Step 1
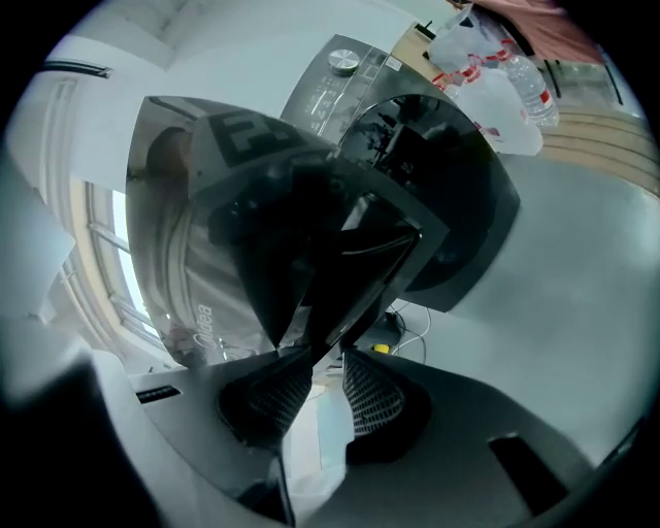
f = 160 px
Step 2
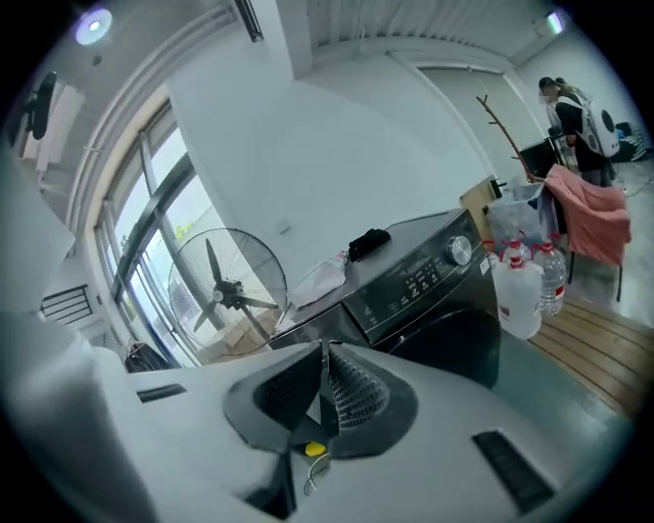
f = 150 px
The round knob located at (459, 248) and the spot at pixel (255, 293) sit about 0.939 m from each other.
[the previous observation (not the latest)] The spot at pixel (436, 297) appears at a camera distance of 0.524 m.
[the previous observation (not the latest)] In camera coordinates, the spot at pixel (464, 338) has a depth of 0.478 m.
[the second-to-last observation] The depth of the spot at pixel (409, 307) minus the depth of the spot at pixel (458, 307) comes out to 0.282 m.
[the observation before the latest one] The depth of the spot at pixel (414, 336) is 0.717 m.
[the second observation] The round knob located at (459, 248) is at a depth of 0.282 m.
